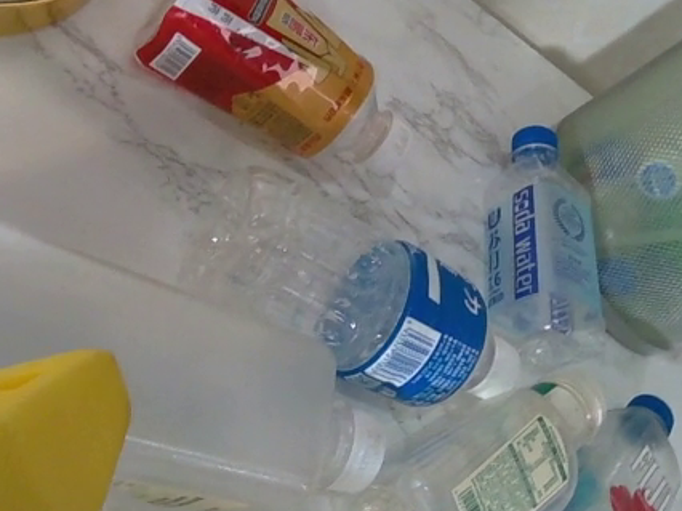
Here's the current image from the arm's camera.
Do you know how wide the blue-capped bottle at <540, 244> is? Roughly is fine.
A grasp on the blue-capped bottle at <540, 244> requires a jaw opening of about 6 cm.

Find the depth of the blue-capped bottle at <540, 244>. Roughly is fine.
Seen from the camera, the blue-capped bottle at <540, 244> lies at a depth of 36 cm.

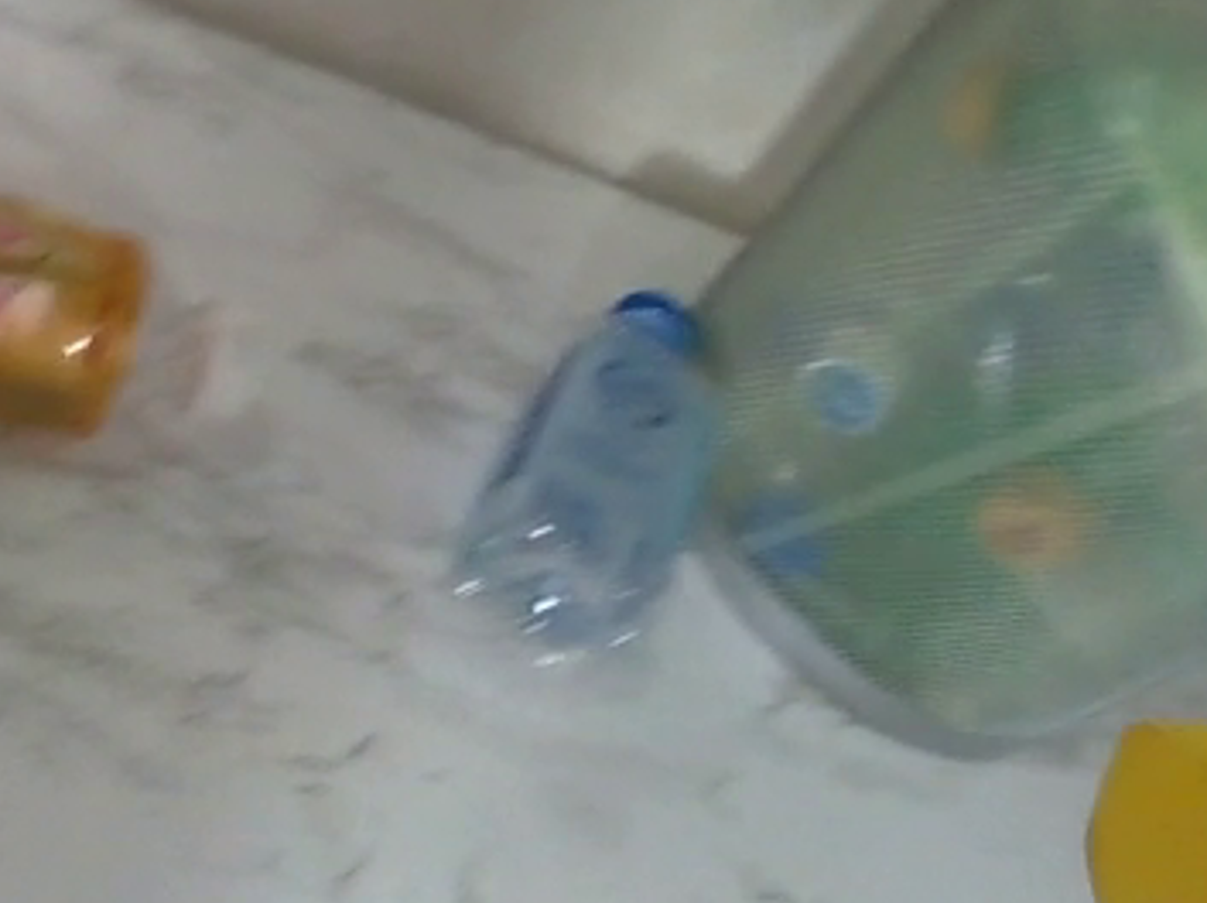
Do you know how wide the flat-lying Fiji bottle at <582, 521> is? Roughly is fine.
A grasp on the flat-lying Fiji bottle at <582, 521> requires a jaw opening of about 6 cm.

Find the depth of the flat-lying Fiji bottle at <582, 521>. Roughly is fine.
Seen from the camera, the flat-lying Fiji bottle at <582, 521> lies at a depth of 38 cm.

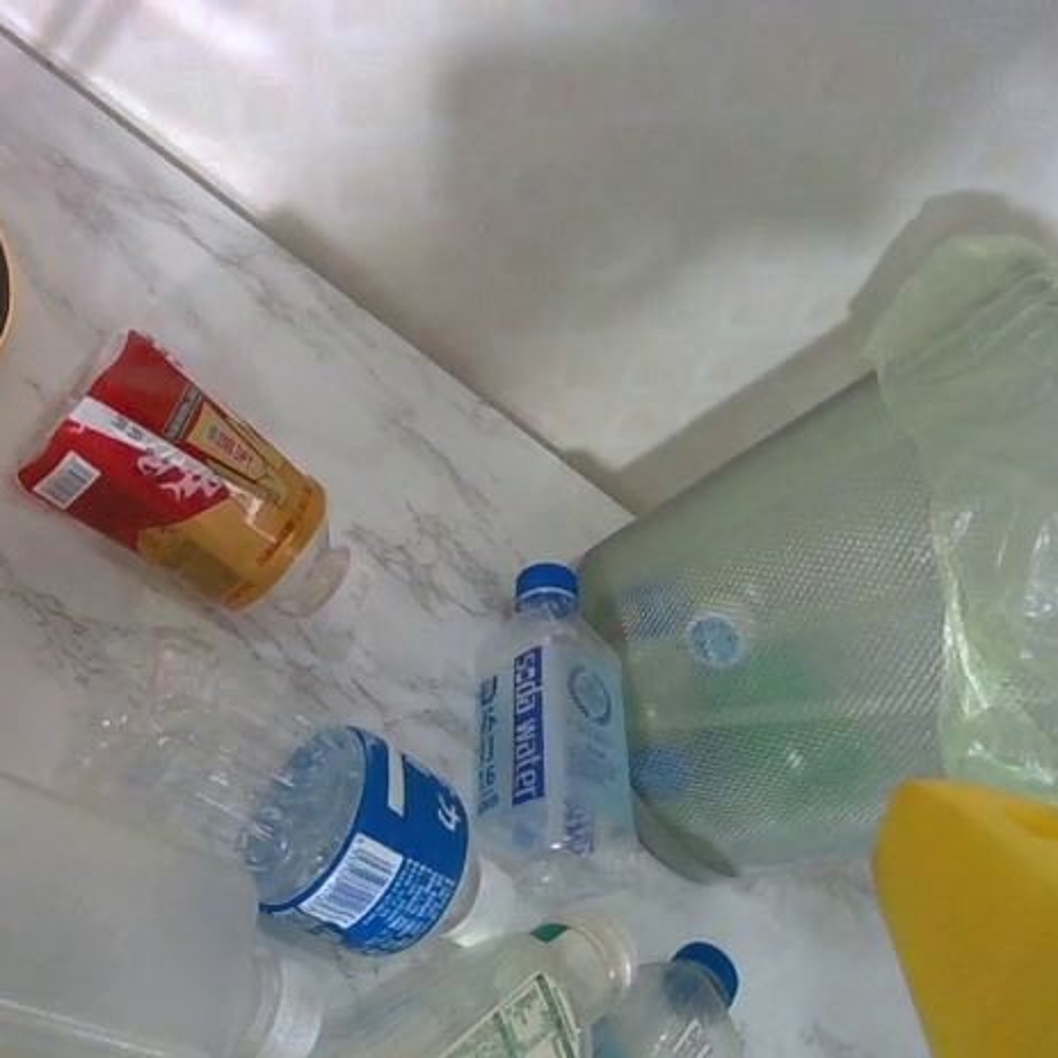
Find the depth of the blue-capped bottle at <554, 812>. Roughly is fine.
Seen from the camera, the blue-capped bottle at <554, 812> lies at a depth of 36 cm.

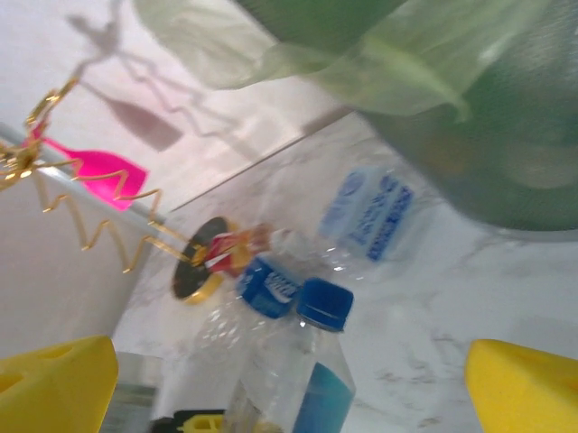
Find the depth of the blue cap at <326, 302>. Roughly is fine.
Seen from the camera, the blue cap at <326, 302> lies at a depth of 19 cm.

